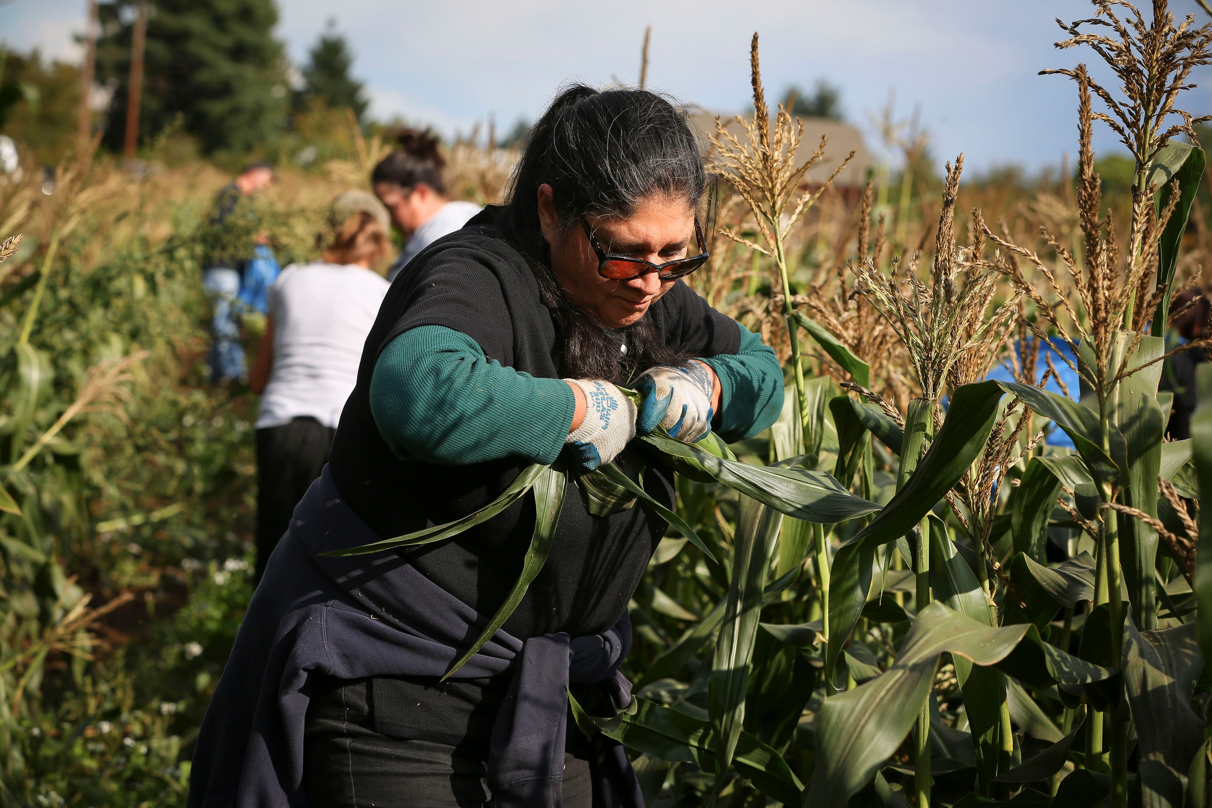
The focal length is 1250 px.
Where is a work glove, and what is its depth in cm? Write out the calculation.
Pixel: (600, 425)
Edges: (588, 470), (611, 384)
Size in pixels = √((611 − 588)² + (470 − 384)²) = 89 px
Actual size ≈ 10.6 cm
Depth = focal length × actual size ÷ size in pixels = 1250 × 10.6 ÷ 89 = 148.9 cm
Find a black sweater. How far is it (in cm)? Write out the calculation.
Pixel: (446, 492)
Edges: (457, 234), (548, 630)
Size in pixels = √((548 − 457)² + (630 − 234)²) = 406 px
Actual size ≈ 50.3 cm
Depth = focal length × actual size ÷ size in pixels = 1250 × 50.3 ÷ 406 = 154.9 cm
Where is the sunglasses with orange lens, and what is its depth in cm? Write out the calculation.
Pixel: (645, 267)
Edges: (598, 259), (707, 261)
Size in pixels = √((707 − 598)² + (261 − 259)²) = 109 px
Actual size ≈ 13.4 cm
Depth = focal length × actual size ÷ size in pixels = 1250 × 13.4 ÷ 109 = 153.7 cm
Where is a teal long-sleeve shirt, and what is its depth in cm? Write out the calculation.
Pixel: (526, 407)
Edges: (370, 400), (781, 393)
Size in pixels = √((781 − 370)² + (400 − 393)²) = 411 px
Actual size ≈ 45.6 cm
Depth = focal length × actual size ÷ size in pixels = 1250 × 45.6 ÷ 411 = 138.7 cm
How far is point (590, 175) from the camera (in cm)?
152.5
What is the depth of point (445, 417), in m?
1.364
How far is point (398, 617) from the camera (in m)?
1.556
